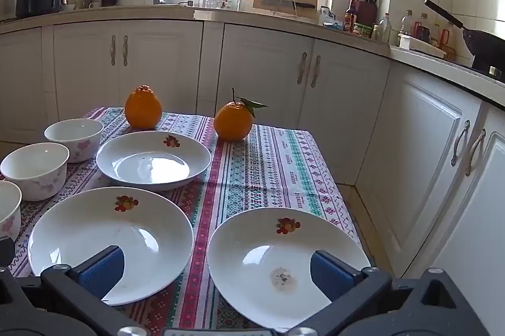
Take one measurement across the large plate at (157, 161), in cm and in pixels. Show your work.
Actual span ≈ 18.0 cm
Opposite edges: (96, 161), (210, 161)
Apparent span = 210 - 96 = 114 px
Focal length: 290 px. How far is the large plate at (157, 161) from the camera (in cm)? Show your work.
Distance = focal length × actual span / apparent span = 290 × 18.0 / 114 = 45.8 cm
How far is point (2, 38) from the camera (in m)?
1.11
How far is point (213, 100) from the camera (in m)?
1.26
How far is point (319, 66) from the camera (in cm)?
112.1
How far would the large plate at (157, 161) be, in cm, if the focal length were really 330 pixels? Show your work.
Distance = focal length × actual span / apparent span = 330 × 18.0 / 114 = 52.1 cm
